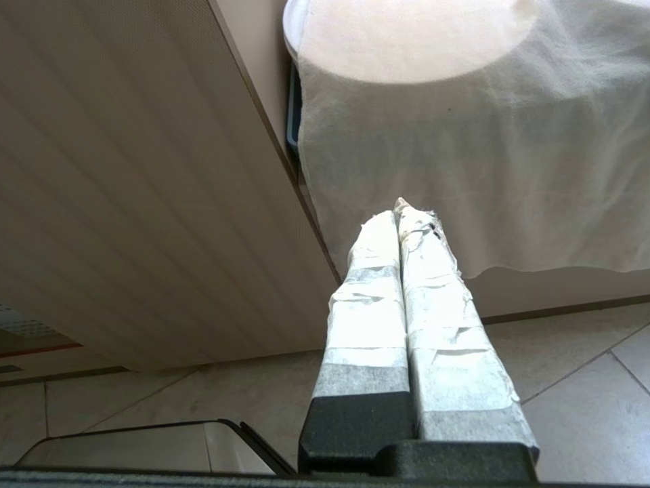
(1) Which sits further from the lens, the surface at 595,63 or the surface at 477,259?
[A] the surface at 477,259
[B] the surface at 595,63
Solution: [A]
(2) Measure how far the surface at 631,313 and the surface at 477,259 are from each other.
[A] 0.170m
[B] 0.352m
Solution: [B]
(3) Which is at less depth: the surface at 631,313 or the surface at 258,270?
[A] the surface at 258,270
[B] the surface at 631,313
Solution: [A]
